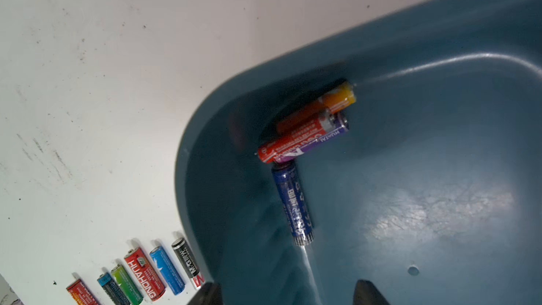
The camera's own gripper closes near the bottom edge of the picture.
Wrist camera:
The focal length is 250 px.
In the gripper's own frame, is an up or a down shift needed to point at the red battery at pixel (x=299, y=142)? up
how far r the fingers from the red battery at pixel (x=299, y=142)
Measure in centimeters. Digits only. 6.5
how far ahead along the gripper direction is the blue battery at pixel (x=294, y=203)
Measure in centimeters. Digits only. 5.6
